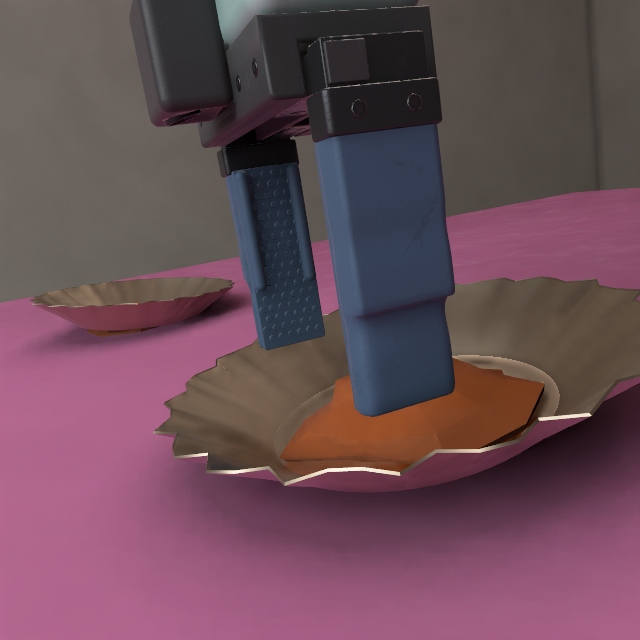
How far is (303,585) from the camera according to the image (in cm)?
15.2

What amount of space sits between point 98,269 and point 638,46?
9.169 ft

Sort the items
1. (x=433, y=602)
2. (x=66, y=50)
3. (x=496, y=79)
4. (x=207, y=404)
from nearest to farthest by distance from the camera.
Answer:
(x=433, y=602) → (x=207, y=404) → (x=66, y=50) → (x=496, y=79)

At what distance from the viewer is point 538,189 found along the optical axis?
322.6 centimetres

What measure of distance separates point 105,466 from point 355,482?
5.04 inches

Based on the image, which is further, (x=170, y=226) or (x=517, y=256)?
(x=170, y=226)

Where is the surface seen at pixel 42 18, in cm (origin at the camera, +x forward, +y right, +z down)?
(227.4, -105.6, -114.7)

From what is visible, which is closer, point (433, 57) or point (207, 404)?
point (433, 57)

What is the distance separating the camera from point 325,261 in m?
0.836

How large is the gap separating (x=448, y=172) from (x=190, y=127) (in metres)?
1.291

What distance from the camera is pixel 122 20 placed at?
7.792ft

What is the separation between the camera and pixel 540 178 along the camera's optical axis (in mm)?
3221

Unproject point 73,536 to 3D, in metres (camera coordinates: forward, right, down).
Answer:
(0.195, -0.081, 0.071)

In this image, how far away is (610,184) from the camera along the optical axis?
3.306 meters

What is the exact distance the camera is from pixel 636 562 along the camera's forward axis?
141mm

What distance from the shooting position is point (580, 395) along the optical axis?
20.0 centimetres

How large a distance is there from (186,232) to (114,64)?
714 millimetres

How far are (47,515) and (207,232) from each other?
2.474m

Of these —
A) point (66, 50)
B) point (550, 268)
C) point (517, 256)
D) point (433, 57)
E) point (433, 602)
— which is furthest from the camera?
point (66, 50)

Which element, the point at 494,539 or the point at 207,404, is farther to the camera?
the point at 207,404

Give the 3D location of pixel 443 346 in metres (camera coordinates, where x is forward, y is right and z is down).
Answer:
(0.164, 0.034, 0.007)

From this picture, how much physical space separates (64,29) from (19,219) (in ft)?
2.470

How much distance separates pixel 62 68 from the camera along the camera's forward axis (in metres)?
2.322
